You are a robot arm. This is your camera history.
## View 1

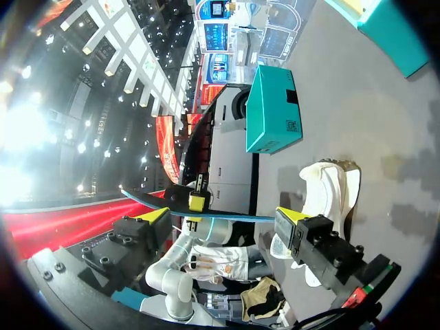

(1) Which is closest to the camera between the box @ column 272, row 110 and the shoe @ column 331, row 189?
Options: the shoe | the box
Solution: the shoe
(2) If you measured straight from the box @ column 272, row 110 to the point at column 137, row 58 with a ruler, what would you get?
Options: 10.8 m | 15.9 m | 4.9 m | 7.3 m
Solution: 7.3 m
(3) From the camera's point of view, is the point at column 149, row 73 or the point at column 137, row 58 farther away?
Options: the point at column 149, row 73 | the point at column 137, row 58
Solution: the point at column 149, row 73
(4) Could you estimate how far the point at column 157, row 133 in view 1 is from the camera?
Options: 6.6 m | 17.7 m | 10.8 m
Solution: 6.6 m
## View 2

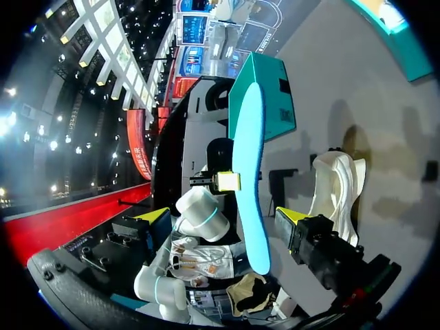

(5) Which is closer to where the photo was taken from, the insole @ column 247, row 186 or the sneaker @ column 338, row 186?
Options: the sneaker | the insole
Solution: the insole
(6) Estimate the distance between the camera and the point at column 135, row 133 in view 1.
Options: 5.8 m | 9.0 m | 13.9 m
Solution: 5.8 m
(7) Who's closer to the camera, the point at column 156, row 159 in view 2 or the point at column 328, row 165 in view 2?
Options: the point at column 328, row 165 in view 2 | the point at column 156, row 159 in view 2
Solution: the point at column 328, row 165 in view 2
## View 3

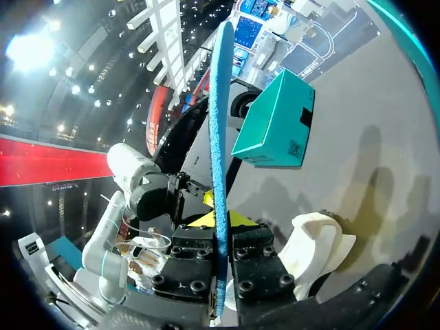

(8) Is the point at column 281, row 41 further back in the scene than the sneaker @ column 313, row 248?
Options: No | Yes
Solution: Yes
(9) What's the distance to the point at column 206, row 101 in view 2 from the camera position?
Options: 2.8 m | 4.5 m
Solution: 2.8 m
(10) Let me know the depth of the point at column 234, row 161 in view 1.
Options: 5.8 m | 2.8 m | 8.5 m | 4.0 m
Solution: 2.8 m
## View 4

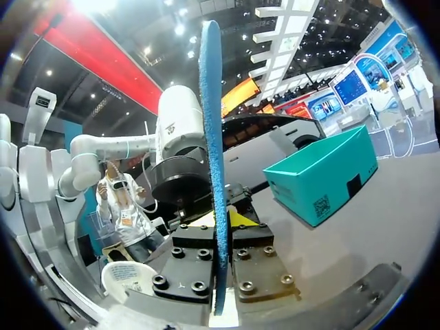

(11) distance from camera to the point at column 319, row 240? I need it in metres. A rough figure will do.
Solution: 0.2 m.
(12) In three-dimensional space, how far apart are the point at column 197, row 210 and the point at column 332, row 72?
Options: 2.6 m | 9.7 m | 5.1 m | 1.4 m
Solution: 9.7 m
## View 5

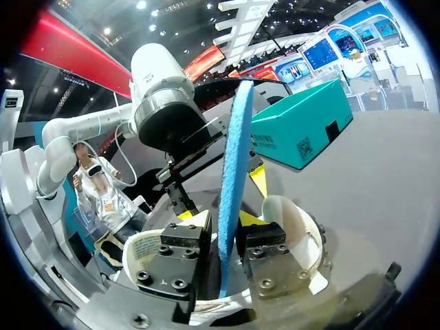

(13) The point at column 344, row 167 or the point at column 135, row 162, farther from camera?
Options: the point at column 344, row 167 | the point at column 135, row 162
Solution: the point at column 135, row 162
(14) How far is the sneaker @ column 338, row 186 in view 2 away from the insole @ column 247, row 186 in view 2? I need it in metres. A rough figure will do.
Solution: 0.2 m.
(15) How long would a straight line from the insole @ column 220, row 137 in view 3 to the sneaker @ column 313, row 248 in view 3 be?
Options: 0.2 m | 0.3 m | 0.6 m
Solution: 0.2 m
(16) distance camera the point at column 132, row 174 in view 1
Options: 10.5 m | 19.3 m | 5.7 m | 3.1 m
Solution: 5.7 m
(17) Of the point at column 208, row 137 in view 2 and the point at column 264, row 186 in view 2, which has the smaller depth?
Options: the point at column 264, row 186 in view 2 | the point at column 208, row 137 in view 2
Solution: the point at column 264, row 186 in view 2
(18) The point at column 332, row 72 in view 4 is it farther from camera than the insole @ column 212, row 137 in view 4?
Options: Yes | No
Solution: Yes
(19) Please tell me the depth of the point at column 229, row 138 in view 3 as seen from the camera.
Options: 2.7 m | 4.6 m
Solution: 2.7 m
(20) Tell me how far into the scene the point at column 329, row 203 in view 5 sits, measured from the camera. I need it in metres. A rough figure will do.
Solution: 0.2 m.
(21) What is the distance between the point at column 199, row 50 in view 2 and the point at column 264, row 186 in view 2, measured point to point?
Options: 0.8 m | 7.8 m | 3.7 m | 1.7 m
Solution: 7.8 m
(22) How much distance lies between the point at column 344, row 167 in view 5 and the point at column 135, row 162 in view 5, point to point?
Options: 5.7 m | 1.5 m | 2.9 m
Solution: 2.9 m
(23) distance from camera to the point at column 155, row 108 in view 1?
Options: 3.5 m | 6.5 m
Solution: 6.5 m
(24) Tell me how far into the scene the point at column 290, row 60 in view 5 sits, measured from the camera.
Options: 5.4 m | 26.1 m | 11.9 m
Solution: 5.4 m
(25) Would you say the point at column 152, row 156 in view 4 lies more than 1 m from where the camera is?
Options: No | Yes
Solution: No
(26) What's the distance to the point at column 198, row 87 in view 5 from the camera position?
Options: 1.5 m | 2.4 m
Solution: 2.4 m
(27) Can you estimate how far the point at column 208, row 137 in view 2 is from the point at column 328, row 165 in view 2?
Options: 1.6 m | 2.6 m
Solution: 2.6 m
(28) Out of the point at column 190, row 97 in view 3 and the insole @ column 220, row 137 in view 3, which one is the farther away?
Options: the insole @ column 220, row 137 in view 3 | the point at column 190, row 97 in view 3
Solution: the point at column 190, row 97 in view 3
